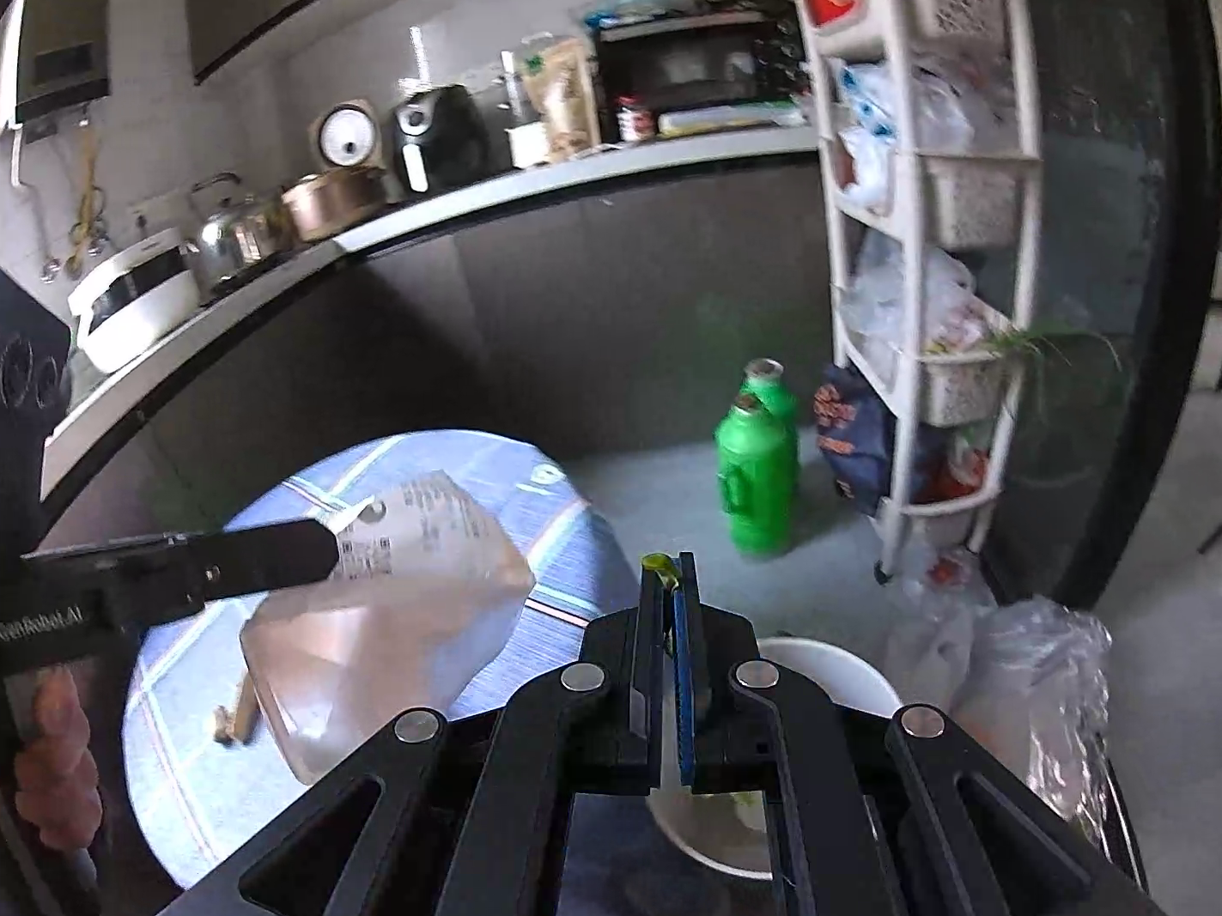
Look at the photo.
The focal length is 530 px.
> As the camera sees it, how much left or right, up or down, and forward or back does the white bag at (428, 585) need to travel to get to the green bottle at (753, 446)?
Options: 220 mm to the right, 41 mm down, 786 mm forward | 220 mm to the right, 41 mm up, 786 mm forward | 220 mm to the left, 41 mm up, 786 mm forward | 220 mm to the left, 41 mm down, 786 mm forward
220 mm to the right, 41 mm up, 786 mm forward
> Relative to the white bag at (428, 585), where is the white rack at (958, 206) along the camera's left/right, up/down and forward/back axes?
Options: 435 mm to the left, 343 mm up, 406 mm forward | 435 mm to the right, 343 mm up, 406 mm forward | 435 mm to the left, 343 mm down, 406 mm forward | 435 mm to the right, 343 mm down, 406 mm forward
435 mm to the right, 343 mm up, 406 mm forward
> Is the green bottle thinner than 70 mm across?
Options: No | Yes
No
